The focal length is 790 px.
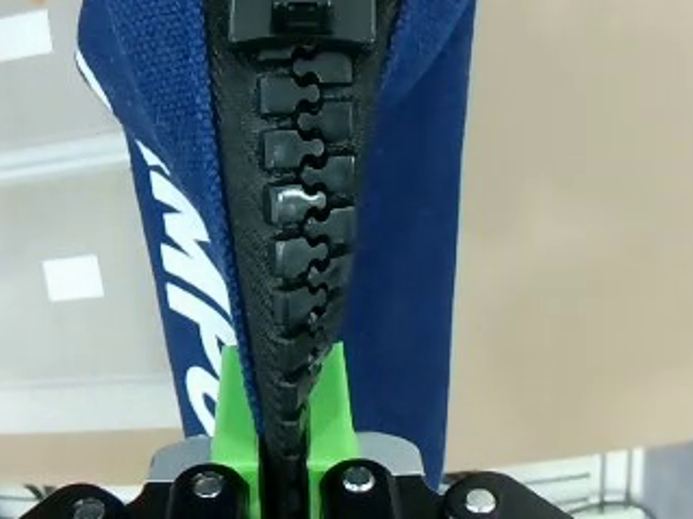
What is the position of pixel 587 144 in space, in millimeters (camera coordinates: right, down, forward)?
(190, -86, 592)

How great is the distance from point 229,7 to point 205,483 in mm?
66

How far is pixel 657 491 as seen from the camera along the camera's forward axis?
1.67 metres

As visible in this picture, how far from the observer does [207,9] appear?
0.330 ft

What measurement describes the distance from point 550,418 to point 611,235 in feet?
0.53

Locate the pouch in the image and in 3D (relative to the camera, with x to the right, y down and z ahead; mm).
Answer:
[416, 72], at (10, -27, 110)

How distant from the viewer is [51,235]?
0.63m

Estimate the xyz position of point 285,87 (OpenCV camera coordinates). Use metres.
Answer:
(-0.008, -0.022, 0.099)

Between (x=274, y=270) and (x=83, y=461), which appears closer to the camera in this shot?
(x=274, y=270)

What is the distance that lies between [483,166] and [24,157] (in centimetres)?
35.2

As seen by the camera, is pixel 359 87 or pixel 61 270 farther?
pixel 61 270

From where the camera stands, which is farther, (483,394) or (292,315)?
(483,394)

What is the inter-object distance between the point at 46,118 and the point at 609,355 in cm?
50.5

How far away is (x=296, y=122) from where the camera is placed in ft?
0.33

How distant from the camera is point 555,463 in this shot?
0.80m

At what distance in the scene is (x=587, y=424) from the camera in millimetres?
647

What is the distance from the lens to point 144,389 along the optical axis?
0.64 meters

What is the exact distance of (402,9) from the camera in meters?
0.11
